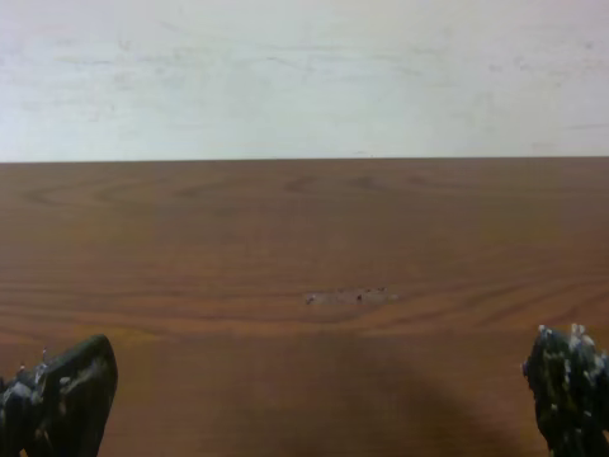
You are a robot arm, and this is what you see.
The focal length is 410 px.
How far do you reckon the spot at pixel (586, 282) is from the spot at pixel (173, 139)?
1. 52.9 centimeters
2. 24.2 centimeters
1

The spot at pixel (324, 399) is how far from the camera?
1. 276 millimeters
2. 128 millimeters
1

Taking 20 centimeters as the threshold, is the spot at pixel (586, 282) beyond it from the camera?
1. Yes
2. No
1

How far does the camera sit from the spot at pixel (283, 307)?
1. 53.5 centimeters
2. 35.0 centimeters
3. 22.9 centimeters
2

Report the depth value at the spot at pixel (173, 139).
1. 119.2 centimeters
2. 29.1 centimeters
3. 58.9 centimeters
3

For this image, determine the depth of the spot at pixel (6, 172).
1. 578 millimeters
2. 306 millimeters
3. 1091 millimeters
1

